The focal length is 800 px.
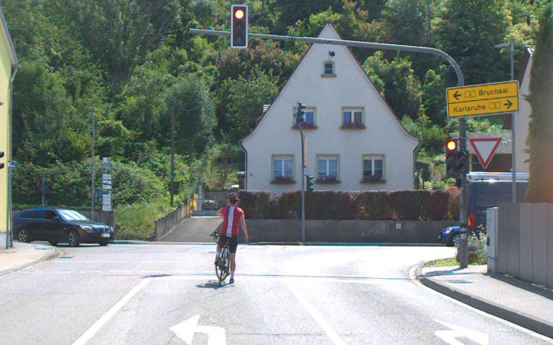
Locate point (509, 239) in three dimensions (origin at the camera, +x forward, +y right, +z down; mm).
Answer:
(16832, 4834, 1323)

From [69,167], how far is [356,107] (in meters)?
16.7

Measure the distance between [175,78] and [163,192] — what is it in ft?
86.4

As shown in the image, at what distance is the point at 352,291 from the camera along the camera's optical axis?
14.0m

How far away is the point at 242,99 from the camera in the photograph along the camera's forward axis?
70.7 m

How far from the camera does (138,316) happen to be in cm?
1042

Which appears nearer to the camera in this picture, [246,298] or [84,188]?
[246,298]

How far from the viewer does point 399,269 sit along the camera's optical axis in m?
19.4

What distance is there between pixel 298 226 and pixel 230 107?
37660 millimetres

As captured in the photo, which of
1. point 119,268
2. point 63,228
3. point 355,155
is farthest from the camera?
point 355,155

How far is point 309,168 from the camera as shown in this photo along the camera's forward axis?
46.1 m

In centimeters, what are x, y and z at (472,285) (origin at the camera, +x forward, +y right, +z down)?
(1434, 348, 192)

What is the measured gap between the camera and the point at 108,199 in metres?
41.7

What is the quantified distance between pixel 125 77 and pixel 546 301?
68.6m

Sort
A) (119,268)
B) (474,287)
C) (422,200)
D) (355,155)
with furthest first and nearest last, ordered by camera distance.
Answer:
(355,155) > (422,200) > (119,268) > (474,287)

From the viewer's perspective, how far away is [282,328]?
9650mm

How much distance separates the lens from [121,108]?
62703 mm

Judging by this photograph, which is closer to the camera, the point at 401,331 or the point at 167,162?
the point at 401,331

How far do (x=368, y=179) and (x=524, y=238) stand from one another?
3005 cm

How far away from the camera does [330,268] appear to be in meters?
19.1

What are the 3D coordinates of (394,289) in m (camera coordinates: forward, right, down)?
(14.61, 2.14, 2.04)

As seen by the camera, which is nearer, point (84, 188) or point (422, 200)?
point (422, 200)

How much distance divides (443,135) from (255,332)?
208ft
